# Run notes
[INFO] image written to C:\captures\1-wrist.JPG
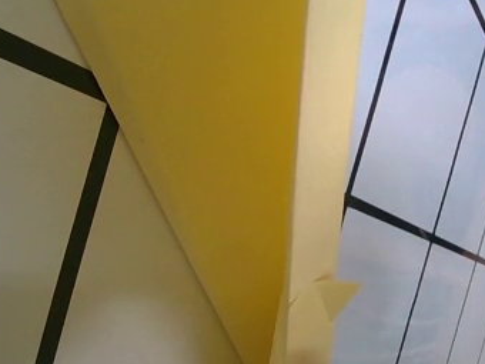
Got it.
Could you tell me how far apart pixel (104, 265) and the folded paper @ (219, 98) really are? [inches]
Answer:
1.7 inches
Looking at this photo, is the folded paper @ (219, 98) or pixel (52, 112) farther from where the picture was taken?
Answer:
the folded paper @ (219, 98)
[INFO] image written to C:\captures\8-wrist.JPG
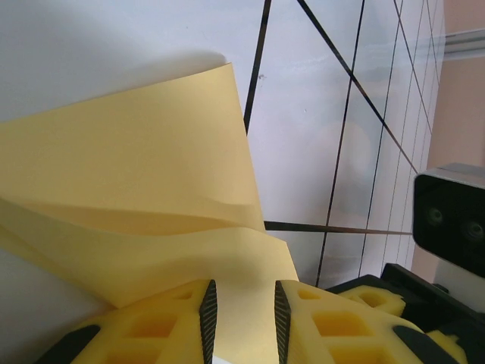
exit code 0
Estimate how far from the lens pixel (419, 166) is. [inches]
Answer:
19.8 inches
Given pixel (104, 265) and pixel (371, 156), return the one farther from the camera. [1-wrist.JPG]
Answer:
pixel (371, 156)
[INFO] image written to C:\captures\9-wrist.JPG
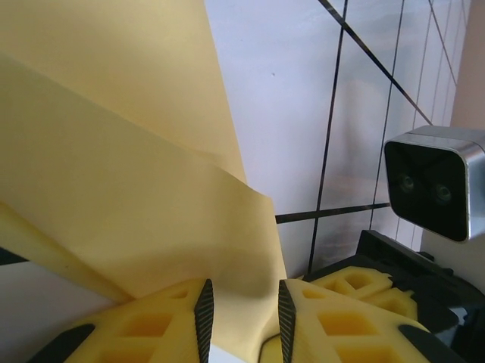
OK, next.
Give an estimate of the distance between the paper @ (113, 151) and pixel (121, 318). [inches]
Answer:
1.5 inches
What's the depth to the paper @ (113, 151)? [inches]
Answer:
2.7 inches
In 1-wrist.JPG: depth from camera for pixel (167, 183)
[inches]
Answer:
4.6 inches
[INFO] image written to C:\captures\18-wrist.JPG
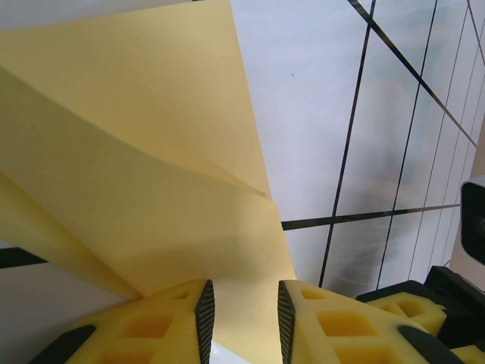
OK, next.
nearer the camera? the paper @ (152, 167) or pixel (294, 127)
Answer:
the paper @ (152, 167)
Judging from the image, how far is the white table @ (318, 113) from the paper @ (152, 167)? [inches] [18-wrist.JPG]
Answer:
3.2 inches
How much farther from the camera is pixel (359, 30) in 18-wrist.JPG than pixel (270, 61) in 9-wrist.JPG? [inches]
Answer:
1.1 inches
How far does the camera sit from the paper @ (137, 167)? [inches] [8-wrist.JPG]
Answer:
3.0 inches
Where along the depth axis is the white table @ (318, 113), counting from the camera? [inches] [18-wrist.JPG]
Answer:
5.0 inches
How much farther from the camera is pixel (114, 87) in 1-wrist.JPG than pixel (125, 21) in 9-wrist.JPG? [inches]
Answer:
1.4 inches
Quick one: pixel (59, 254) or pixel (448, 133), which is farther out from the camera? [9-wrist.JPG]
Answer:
pixel (448, 133)
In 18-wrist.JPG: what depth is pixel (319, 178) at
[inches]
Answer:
5.4 inches
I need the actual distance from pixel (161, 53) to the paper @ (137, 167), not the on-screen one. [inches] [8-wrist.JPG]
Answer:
1.2 inches
